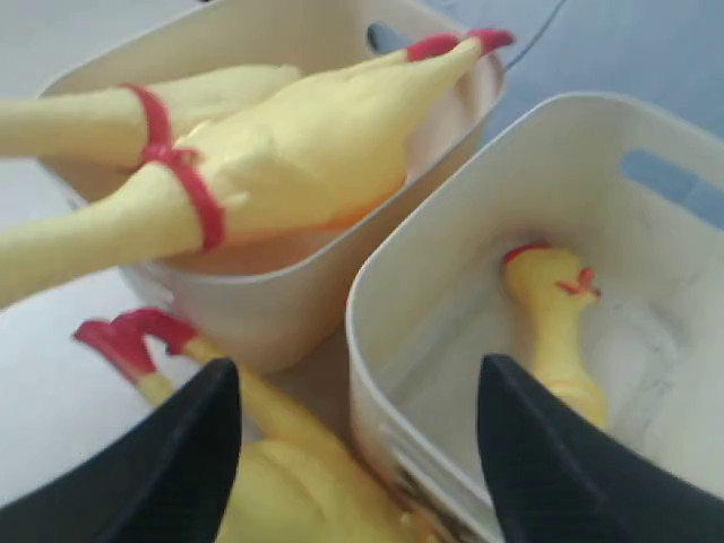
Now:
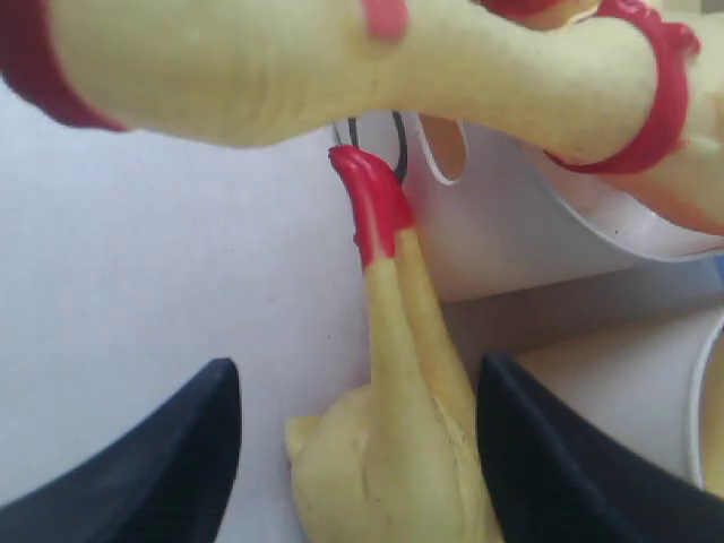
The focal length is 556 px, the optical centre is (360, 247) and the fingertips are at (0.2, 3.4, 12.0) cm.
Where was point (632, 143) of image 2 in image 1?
[203, 223]
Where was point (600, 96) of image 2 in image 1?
[147, 217]
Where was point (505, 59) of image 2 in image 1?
[47, 243]
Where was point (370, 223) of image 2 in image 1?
[121, 362]
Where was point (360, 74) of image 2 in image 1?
out of view
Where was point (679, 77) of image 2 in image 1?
[192, 175]
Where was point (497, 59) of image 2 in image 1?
[41, 246]
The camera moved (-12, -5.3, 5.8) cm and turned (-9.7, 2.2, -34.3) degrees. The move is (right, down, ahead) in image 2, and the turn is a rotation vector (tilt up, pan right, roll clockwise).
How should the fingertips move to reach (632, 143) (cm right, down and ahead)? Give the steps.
In image 1: (203, 223)
Lens distortion: small
Without the rotation = (203, 223) rotated by (9.7, -2.2, 34.3) degrees = (246, 36)
Shift in x = 246 - 632 = -386 px
Pixels from centre = 246 - 360 = -114 px
Depth = (focal length * move right - pixels from centre * move ahead) / shift = (556 * (-12) - (-114) * 5.8) / (-386) = (-6672 - (-661.2)) / (-386) = -6010.8 / (-386) = 15.6 cm
Right of the camera = (x - centre x) * depth / focal length = (632 - 360) * 15.6 / 556 = 7.6 cm
Down from the camera = (y - centre y) * depth / focal length = (143 - 247) * 15.6 / 556 = -2.9 cm
From the fingertips = (right, down, depth) - fingertips = (7.6, -2.9, 15.6) - (0.2, 3.4, 12.0) = (7.4, -6.3, 3.6) cm
If I closed now, would that point be between the fingertips? no
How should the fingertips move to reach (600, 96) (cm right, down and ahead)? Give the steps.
In image 1: (147, 217)
Lens distortion: small
Without the rotation = (147, 217) rotated by (9.7, -2.2, 34.3) degrees = (199, -4)
Shift in x = 199 - 600 = -401 px
Pixels from centre = 199 - 360 = -161 px
Depth = (focal length * move right - pixels from centre * move ahead) / shift = (556 * (-12) - (-161) * 5.8) / (-401) = (-6672 - (-933.8)) / (-401) = -5738.2 / (-401) = 14.3 cm
Right of the camera = (x - centre x) * depth / focal length = (600 - 360) * 14.3 / 556 = 6.2 cm
Down from the camera = (y - centre y) * depth / focal length = (96 - 247) * 14.3 / 556 = -3.9 cm
From the fingertips = (right, down, depth) - fingertips = (6.2, -3.9, 14.3) - (0.2, 3.4, 12.0) = (6.0, -7.3, 2.3) cm
If I closed now, would that point be between the fingertips? no
